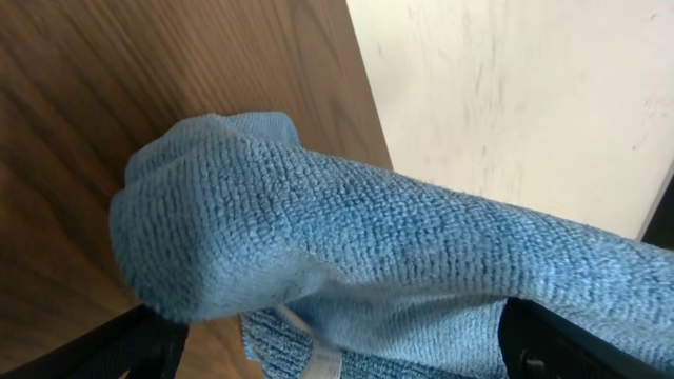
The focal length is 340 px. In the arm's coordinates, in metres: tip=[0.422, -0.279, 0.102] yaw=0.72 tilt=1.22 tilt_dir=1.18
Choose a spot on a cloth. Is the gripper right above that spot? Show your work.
Cloth: at (348, 232)
Where the gripper would land: (82, 267)
Error right in the picture ≈ -0.010 m (measured parallel to the ground, though from here the point appears right of the landing spot)
Error up in the picture ≈ 0.025 m
Picture right, in the arm's axes = (cos(yaw), sin(yaw)) = (cos(0.72), sin(0.72)) = (0.752, 0.659)
Picture up, in the arm's axes = (-sin(yaw), cos(yaw)) = (-0.659, 0.752)
Move = error right × picture right + error up × picture up = -0.010 × (0.752, 0.659) + 0.025 × (-0.659, 0.752) = (-0.024, 0.012) m
New position = tip + move = (0.422, -0.279) + (-0.024, 0.012) = (0.398, -0.267) m
Distance to move = √((-0.024)² + 0.012²) = 0.027 m
Lined up (within 0.02 m)? 0.027 ≥ 0.02, so no
